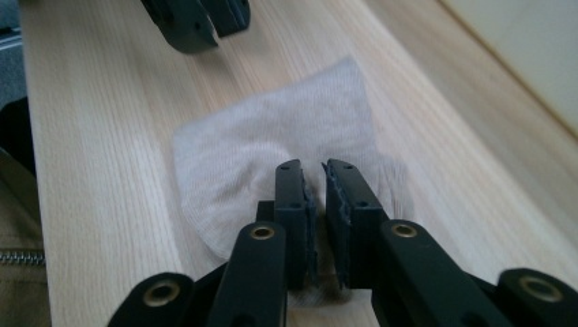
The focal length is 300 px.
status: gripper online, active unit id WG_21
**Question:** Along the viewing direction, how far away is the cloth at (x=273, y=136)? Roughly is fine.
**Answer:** About 13 cm

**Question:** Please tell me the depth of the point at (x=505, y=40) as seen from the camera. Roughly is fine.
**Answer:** About 16 cm

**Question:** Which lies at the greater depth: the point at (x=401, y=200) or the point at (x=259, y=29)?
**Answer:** The point at (x=259, y=29)

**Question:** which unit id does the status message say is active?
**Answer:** the active unit id is WG_21.

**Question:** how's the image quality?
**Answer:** a bit soft and grainy, with dim lighting

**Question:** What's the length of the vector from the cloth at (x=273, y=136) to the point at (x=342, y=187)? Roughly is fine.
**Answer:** About 6 cm

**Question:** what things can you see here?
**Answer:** black gripper fingers, a folded cloth, a wooden table, another black gripper part, some clothing with a zipper

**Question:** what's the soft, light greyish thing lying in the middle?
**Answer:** it's a folded piece of knit fabric, like a cloth.

